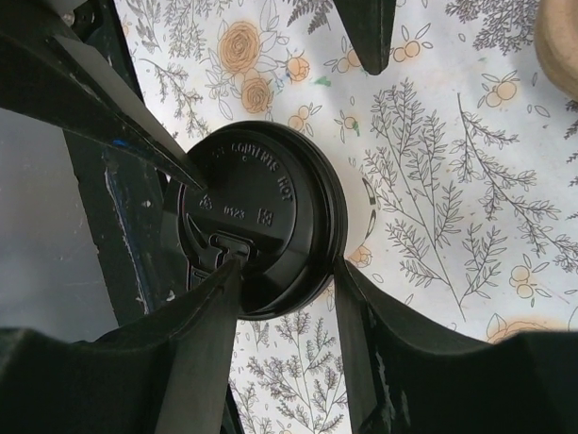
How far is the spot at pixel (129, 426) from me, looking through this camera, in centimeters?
Roughly 5.5 cm.

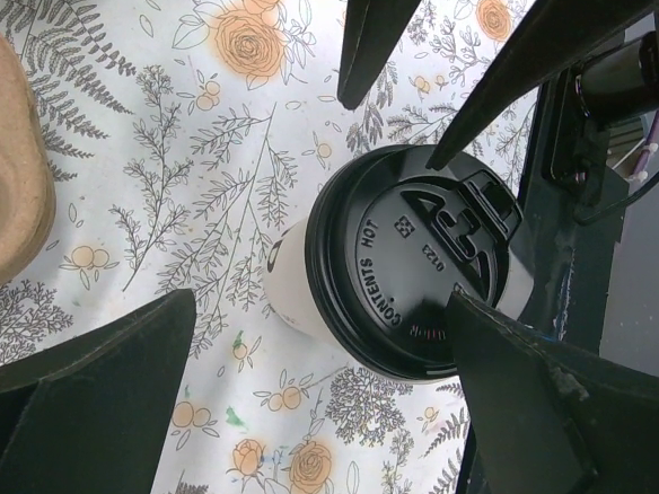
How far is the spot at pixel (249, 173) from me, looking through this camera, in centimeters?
Roughly 25.7 cm.

